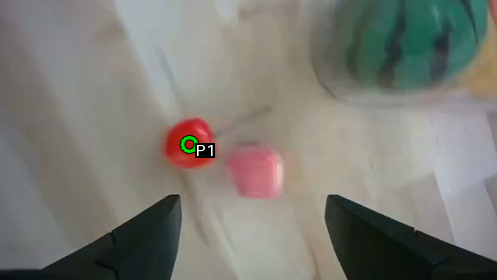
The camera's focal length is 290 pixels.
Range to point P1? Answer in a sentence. Along the camera's viewing axis, point P1 is 13.4 cm out.
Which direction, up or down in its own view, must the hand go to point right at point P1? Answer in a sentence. The gripper, to aim squarely at point P1, must move in the image up.
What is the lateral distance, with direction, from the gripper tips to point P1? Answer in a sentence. Measured left/right from the fingertips, point P1 sits 3.2 cm to the left.
